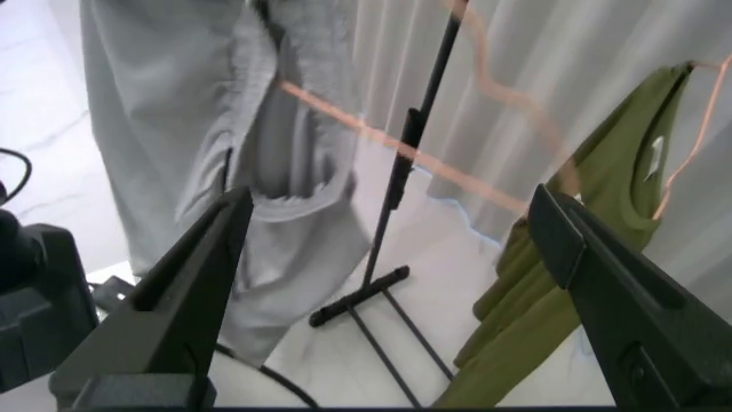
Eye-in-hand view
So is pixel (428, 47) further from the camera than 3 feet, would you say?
Yep.
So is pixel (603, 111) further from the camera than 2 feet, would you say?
Yep.
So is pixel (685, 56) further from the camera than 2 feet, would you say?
Yep.
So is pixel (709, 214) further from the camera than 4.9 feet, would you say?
Nope.
